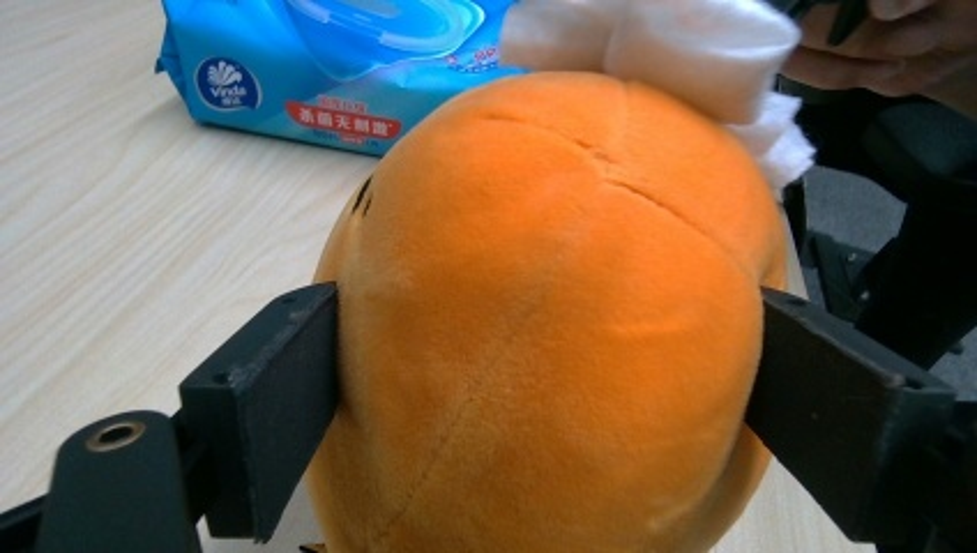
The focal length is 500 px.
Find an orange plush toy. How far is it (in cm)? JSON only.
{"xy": [542, 321], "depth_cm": 6.6}
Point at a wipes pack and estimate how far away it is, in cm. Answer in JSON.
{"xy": [332, 70], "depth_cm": 24.5}
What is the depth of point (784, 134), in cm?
10.4
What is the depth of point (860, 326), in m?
0.408
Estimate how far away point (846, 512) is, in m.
0.069
